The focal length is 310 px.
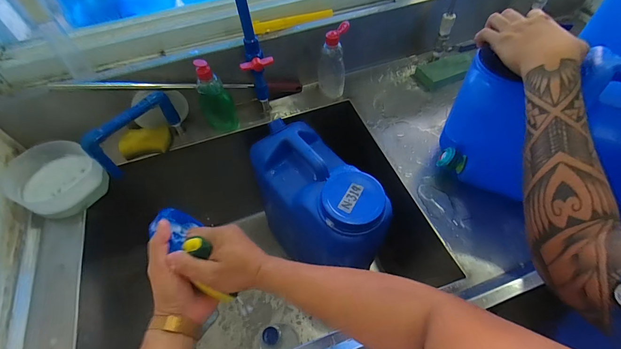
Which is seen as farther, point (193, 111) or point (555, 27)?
point (193, 111)

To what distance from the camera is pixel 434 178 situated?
0.617 m

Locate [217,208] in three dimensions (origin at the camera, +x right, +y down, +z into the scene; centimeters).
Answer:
(-27.5, 10.2, 91.0)

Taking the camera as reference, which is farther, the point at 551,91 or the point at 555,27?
the point at 555,27

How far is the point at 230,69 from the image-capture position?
66.4 cm

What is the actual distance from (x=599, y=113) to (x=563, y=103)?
0.503 feet

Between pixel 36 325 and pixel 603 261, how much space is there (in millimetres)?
729

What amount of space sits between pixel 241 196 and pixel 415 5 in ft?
2.251

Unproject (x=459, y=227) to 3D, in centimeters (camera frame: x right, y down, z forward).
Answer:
(26.7, 9.5, 55.4)

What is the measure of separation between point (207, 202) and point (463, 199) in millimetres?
662

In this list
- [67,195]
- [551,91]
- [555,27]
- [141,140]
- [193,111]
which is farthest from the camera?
[193,111]

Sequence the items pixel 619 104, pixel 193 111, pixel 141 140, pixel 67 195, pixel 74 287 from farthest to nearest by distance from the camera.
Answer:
pixel 193 111
pixel 141 140
pixel 67 195
pixel 74 287
pixel 619 104

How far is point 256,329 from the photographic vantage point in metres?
0.808

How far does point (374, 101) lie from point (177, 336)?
0.610 m

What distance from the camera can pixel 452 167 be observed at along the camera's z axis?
22.89 inches

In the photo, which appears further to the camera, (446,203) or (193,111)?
(193,111)

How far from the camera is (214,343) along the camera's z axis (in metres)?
0.796

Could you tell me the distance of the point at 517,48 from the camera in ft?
1.271

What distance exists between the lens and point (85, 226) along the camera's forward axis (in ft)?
1.912

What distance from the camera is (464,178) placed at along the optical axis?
568mm

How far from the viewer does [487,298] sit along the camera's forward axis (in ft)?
1.547

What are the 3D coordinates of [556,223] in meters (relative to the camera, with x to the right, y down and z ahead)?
(0.232, 0.047, 0.291)

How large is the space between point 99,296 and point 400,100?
740 mm
